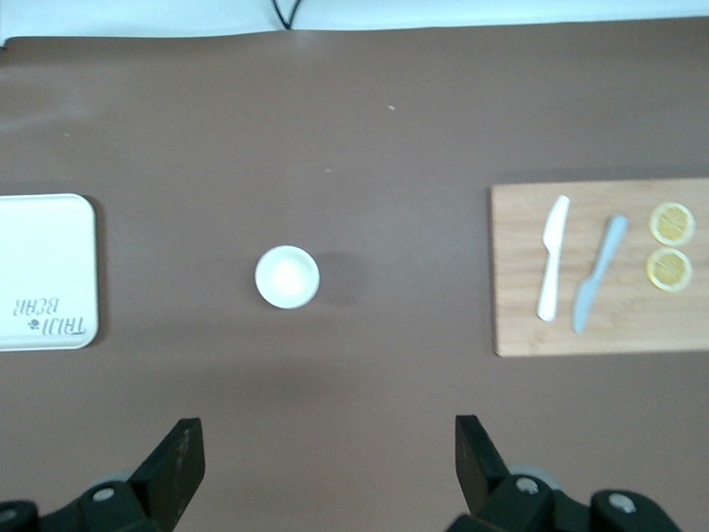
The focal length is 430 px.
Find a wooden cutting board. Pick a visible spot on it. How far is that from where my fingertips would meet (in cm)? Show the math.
Where the fingertips would meet: pixel (328, 423), depth ≈ 16.4 cm
Wooden cutting board: pixel (636, 318), depth ≈ 59.4 cm
Forward = object depth - fingertip depth = 59.4 - 16.4 = 43.0 cm
Right of the fingertips ≈ 40.1 cm
Down from the fingertips ≈ 1.1 cm
Straight-line distance = √(forward² + right² + down²) = √(43.0² + 40.1² + 1.1²) = 58.8 cm
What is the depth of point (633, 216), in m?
0.593
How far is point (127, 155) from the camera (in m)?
0.613
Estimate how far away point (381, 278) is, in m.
0.608
